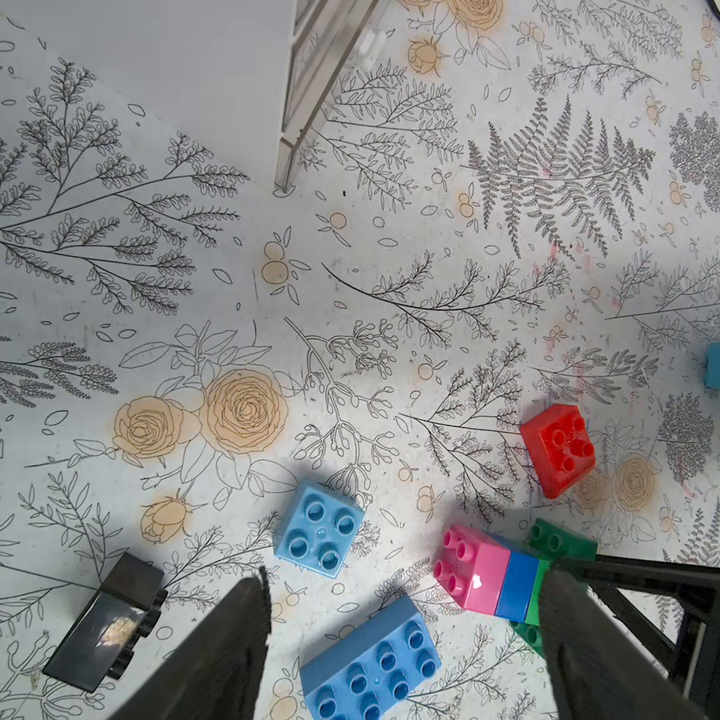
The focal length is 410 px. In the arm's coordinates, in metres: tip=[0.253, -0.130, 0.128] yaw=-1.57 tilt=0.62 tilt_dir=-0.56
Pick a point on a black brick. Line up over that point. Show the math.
Black brick: pixel (108, 623)
Going straight down, the gripper lands at: (320, 486)
Offset right in the image: about -0.080 m
Offset up in the image: about -0.037 m
Image right, in the arm's axes = (cos(yaw), sin(yaw)) = (cos(-1.57), sin(-1.57)) = (0.001, -1.000)
Image up, in the arm's axes = (-sin(yaw), cos(yaw)) = (1.000, 0.001)
Move = offset right * image right + offset up * image up = -0.080 * (0.001, -1.000) + (-0.037) * (1.000, 0.001) = (-0.037, 0.080) m
Target = tip + move = (0.253, -0.130) + (-0.037, 0.080) = (0.216, -0.050) m
Length of the move = sqrt((-0.037)^2 + 0.080^2) = 0.088 m
Lined up before the move (within 0.02 m)? 0.088 >= 0.02, so no
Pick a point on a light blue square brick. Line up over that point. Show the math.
Light blue square brick: pixel (320, 530)
Going straight down, the gripper lands at: (320, 486)
Offset right in the image: about 0.000 m
Offset up in the image: about -0.019 m
Image right, in the arm's axes = (cos(yaw), sin(yaw)) = (cos(-1.57), sin(-1.57)) = (0.001, -1.000)
Image up, in the arm's axes = (-sin(yaw), cos(yaw)) = (1.000, 0.001)
Move = offset right * image right + offset up * image up = 0.000 * (0.001, -1.000) + (-0.019) * (1.000, 0.001) = (-0.019, 0.000) m
Target = tip + move = (0.253, -0.130) + (-0.019, 0.000) = (0.234, -0.130) m
Length of the move = sqrt((-0.019)^2 + 0.000^2) = 0.019 m
Lined up before the move (within 0.02 m)? 0.019 < 0.02, so yes
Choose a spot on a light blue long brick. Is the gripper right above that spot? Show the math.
Light blue long brick: pixel (370, 660)
Going straight down, the gripper lands at: (320, 486)
Offset right in the image: about 0.026 m
Offset up in the image: about -0.080 m
Image right, in the arm's axes = (cos(yaw), sin(yaw)) = (cos(-1.57), sin(-1.57)) = (0.001, -1.000)
Image up, in the arm's axes = (-sin(yaw), cos(yaw)) = (1.000, 0.001)
Move = offset right * image right + offset up * image up = 0.026 * (0.001, -1.000) + (-0.080) * (1.000, 0.001) = (-0.080, -0.026) m
Target = tip + move = (0.253, -0.130) + (-0.080, -0.026) = (0.173, -0.156) m
Length of the move = sqrt((-0.080)^2 + (-0.026)^2) = 0.084 m
Lined up (within 0.02 m)? 0.084 >= 0.02, so no
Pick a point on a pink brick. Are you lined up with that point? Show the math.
Pink brick: pixel (469, 570)
Going straight down, the gripper lands at: (320, 486)
Offset right in the image: about 0.074 m
Offset up in the image: about -0.043 m
Image right, in the arm's axes = (cos(yaw), sin(yaw)) = (cos(-1.57), sin(-1.57)) = (0.001, -1.000)
Image up, in the arm's axes = (-sin(yaw), cos(yaw)) = (1.000, 0.001)
Move = offset right * image right + offset up * image up = 0.074 * (0.001, -1.000) + (-0.043) * (1.000, 0.001) = (-0.043, -0.074) m
Target = tip + move = (0.253, -0.130) + (-0.043, -0.074) = (0.210, -0.204) m
Length of the move = sqrt((-0.043)^2 + (-0.074)^2) = 0.086 m
Lined up (within 0.02 m)? 0.086 >= 0.02, so no
